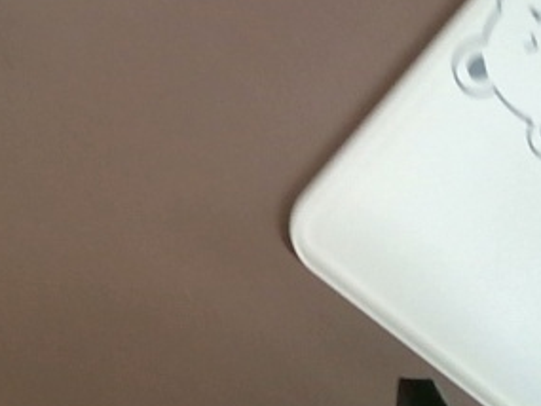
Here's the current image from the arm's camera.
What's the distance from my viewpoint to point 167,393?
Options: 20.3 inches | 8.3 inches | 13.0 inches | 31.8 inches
20.3 inches

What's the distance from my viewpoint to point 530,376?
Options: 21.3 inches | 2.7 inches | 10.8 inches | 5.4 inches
21.3 inches

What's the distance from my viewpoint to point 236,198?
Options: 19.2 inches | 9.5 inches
19.2 inches

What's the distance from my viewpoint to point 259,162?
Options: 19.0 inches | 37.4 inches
19.0 inches

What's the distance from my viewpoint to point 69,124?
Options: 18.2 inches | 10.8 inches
18.2 inches

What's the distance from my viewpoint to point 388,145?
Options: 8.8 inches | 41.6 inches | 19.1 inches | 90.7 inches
19.1 inches

